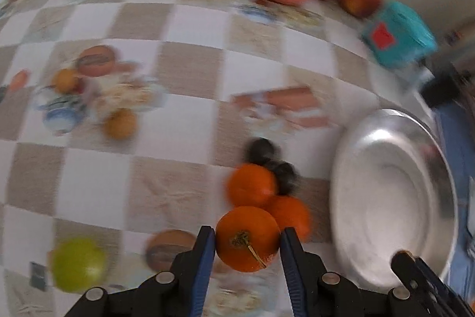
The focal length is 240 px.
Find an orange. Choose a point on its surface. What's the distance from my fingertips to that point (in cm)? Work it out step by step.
Where the fingertips would meet: pixel (244, 231), depth ≈ 13.1 cm
Orange: pixel (252, 184), depth ≈ 17.4 cm
Forward = object depth - fingertip depth = 17.4 - 13.1 = 4.3 cm
Right of the fingertips ≈ 0.6 cm
Down from the fingertips ≈ -2.4 cm
Distance = sqrt(forward^2 + right^2 + down^2) = sqrt(4.3^2 + 0.6^2 + (-2.4)^2) = 5.0 cm
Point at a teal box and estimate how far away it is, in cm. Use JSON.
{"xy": [397, 34], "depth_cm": 24.3}
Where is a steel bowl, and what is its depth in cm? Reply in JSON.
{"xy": [393, 200], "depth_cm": 24.5}
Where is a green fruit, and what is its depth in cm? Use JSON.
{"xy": [77, 263], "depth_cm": 12.6}
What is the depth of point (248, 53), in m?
0.23
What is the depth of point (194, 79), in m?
0.21
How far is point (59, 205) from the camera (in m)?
0.16
